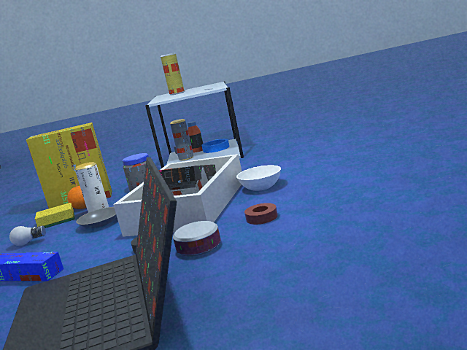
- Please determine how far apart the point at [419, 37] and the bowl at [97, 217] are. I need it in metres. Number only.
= 4.45
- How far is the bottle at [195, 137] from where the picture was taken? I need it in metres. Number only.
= 1.64
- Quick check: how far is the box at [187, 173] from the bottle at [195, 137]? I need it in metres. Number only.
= 0.68
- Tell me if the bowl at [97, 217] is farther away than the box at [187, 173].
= yes
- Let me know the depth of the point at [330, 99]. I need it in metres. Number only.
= 2.24
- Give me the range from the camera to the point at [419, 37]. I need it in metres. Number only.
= 4.69
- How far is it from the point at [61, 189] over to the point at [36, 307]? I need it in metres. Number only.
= 0.61
